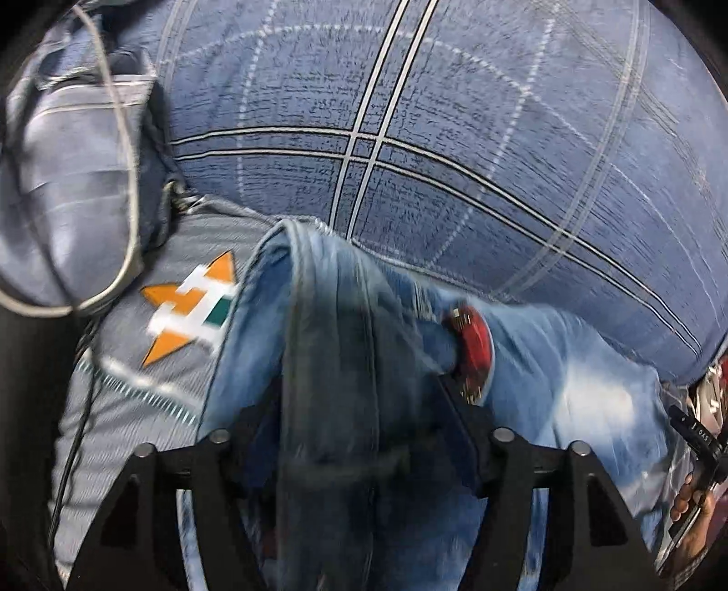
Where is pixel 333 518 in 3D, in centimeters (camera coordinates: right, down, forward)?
(-1.0, 7.5, 7.9)

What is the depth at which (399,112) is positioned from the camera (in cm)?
11.5

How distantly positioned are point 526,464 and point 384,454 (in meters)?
0.054

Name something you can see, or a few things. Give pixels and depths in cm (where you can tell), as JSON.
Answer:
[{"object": "blue plaid bedspread", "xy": [455, 136], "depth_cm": 12.0}, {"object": "pillow", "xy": [68, 182]}]

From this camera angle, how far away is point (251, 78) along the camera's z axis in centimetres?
10.1

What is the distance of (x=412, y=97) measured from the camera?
10.8 cm

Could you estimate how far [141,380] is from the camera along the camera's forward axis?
112 mm

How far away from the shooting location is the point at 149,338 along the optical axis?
0.409ft

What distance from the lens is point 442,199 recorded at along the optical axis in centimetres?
14.6

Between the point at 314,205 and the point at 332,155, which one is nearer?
the point at 332,155

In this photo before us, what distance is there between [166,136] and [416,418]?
8.25 inches

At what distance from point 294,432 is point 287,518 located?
0.032 m

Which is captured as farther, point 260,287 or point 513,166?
point 513,166

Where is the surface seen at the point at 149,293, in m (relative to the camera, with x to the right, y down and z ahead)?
(-0.131, -0.008, 0.137)

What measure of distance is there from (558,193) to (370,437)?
16.8 cm

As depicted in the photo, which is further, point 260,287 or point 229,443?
point 260,287

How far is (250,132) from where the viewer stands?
0.406 feet

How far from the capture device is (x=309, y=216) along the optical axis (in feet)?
0.543
